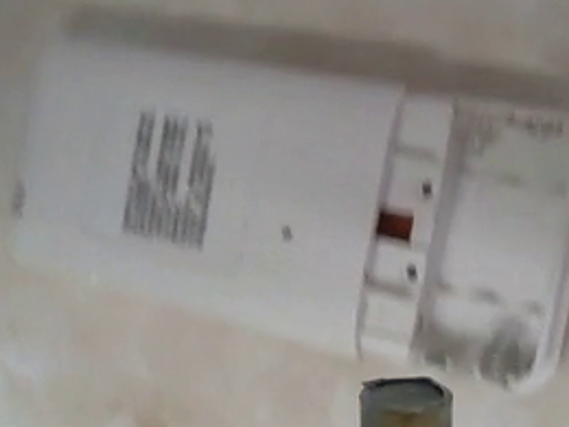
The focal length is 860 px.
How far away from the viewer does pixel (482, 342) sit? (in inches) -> About 6.6 in.
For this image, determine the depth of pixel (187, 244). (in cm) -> About 18.1 cm.
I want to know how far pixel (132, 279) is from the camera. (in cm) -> About 18.8 cm.
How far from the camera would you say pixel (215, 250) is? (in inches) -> About 7.0 in.
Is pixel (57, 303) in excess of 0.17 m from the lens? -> Yep.
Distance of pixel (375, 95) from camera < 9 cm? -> Nope.
